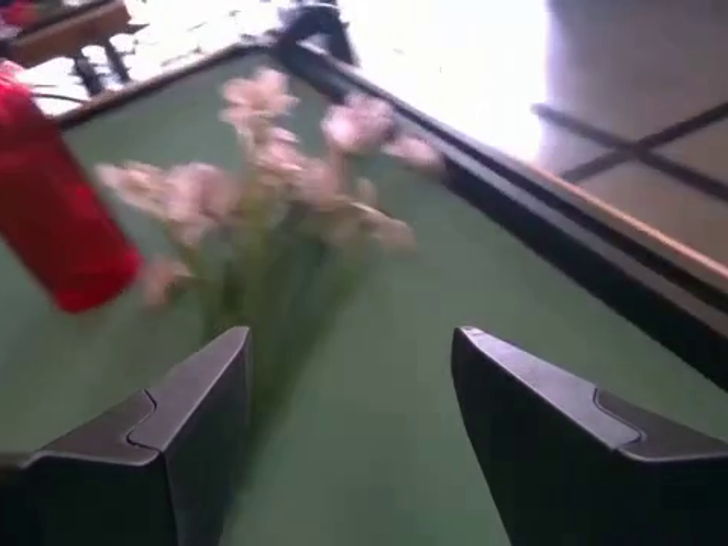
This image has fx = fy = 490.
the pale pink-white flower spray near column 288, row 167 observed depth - 22.5 centimetres
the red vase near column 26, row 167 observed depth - 19.8 centimetres
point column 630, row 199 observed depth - 150.3 centimetres
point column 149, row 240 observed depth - 27.4 centimetres
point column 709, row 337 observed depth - 15.2 centimetres
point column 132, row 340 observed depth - 21.6 centimetres
